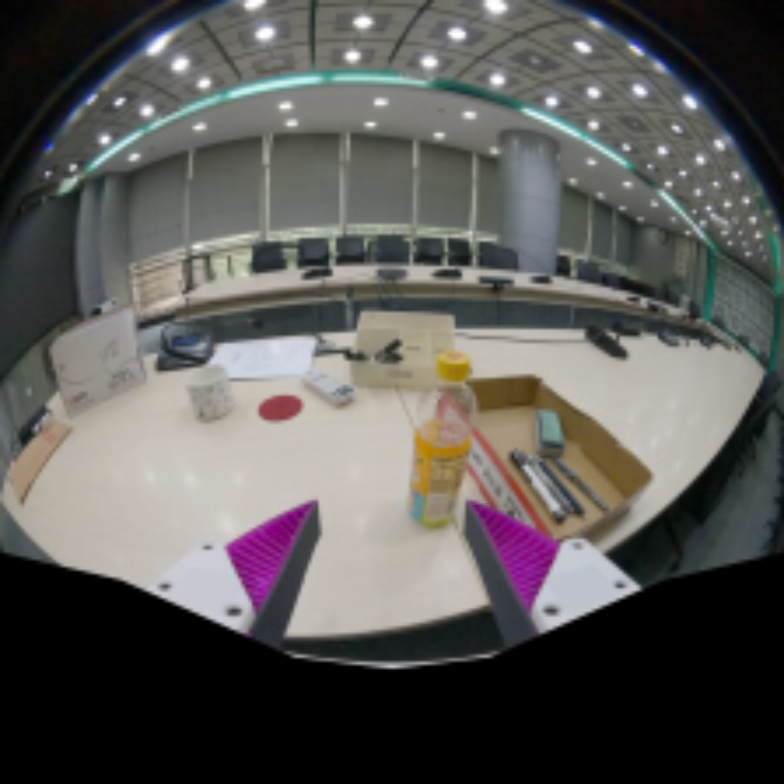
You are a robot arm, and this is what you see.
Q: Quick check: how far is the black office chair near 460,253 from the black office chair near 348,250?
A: 92.9 in.
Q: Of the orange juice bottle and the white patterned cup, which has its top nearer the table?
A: The white patterned cup.
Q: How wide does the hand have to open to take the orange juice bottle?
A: 2.1 in.
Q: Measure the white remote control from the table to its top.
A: 1.1 in.
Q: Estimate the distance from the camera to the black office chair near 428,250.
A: 206.8 in.
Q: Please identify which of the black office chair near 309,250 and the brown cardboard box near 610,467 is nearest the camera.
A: The brown cardboard box.
